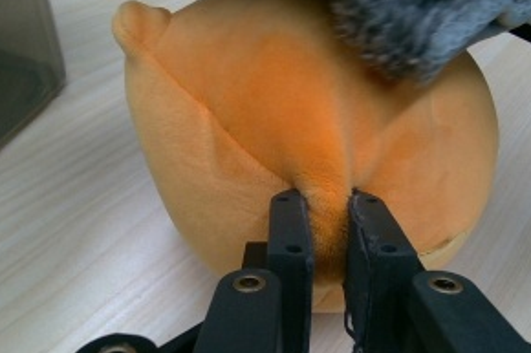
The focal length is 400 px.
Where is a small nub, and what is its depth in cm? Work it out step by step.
Position in the image: (140, 24)
Opposite edges: (116, 36), (159, 8)
Apparent size = sqrt((159 - 116)^2 + (36 - 8)^2) = 51 px
Actual size: about 1.4 cm
Depth = focal length * actual size / apparent size = 400 * 1.4 / 51 = 11.0 cm
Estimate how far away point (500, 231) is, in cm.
21.5
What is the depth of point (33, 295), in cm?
16.5
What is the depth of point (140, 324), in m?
0.163
